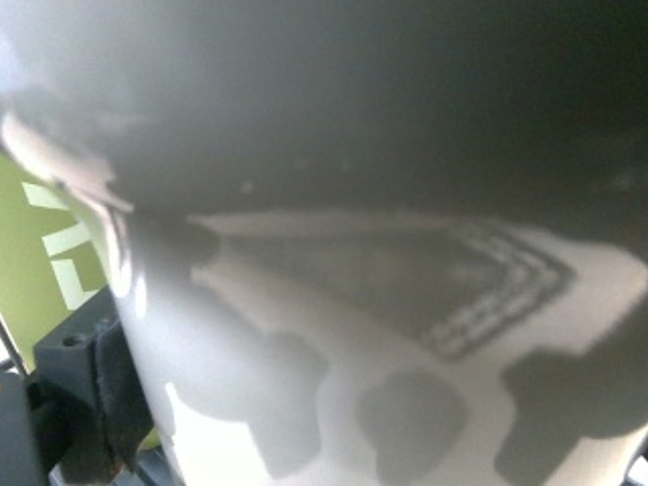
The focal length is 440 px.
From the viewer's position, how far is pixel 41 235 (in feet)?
0.377

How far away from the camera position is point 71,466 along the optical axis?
0.070 meters

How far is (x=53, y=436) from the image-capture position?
0.065 meters

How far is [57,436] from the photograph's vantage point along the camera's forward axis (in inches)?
2.60

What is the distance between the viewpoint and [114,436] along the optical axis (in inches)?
2.75

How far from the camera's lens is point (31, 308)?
0.134 meters

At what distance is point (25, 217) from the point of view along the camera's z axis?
0.114 m

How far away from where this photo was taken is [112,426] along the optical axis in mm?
69
